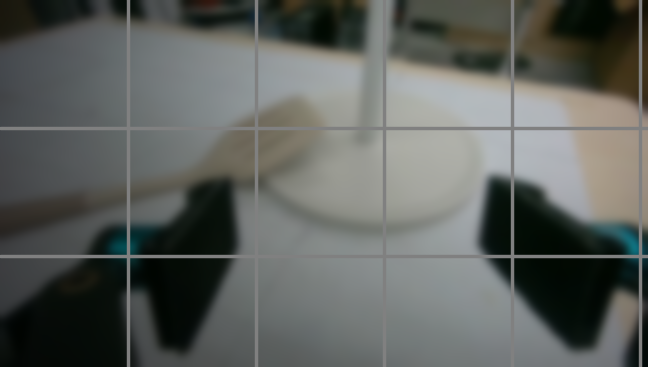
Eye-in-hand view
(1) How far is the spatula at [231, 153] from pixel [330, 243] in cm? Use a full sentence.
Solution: The estimated distance from pixel [330, 243] to the spatula at [231, 153] is 11 cm.
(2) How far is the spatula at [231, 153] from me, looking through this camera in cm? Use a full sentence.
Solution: The distance between the lens and the spatula at [231, 153] is 27 cm.
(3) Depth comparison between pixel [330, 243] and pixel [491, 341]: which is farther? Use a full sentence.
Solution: Of pixel [330, 243] and pixel [491, 341], the one farther from the camera is pixel [330, 243].
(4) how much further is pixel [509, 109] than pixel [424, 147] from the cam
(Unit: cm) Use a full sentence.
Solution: With pixel [424, 147] set to zero depth, pixel [509, 109] sits at 8 cm.
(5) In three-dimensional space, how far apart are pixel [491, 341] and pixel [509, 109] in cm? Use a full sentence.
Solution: The vector from pixel [491, 341] to pixel [509, 109] has a length of 29 cm.
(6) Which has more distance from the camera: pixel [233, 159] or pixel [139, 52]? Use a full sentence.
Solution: Seen from the camera, of pixel [139, 52] and pixel [233, 159] the further one is pixel [139, 52].
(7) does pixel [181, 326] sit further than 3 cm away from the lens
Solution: Yes.
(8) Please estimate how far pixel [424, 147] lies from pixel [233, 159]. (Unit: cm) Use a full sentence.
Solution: Going straight from pixel [424, 147] to pixel [233, 159] covers 17 cm.
